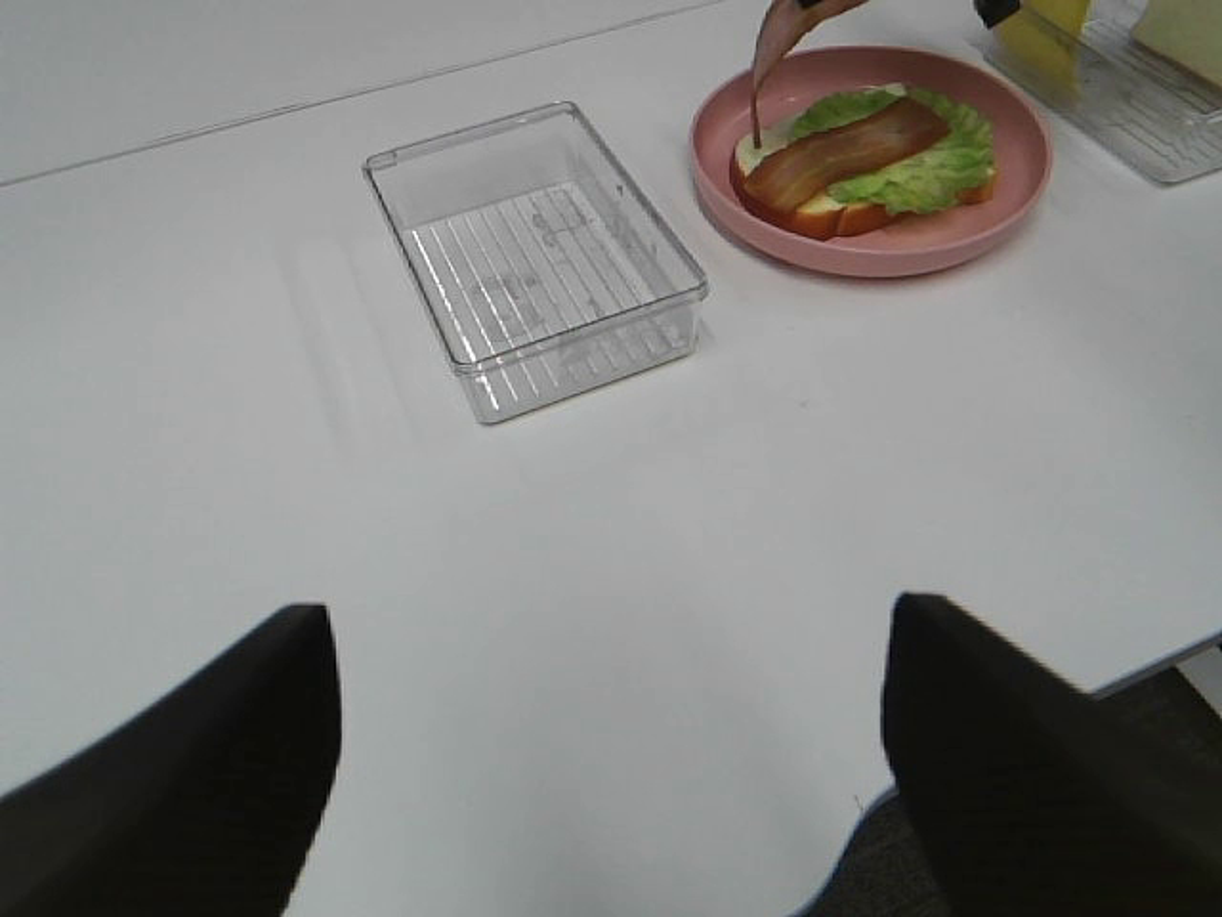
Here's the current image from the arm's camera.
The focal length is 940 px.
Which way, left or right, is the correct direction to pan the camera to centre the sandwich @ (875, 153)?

right

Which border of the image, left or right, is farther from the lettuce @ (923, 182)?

left

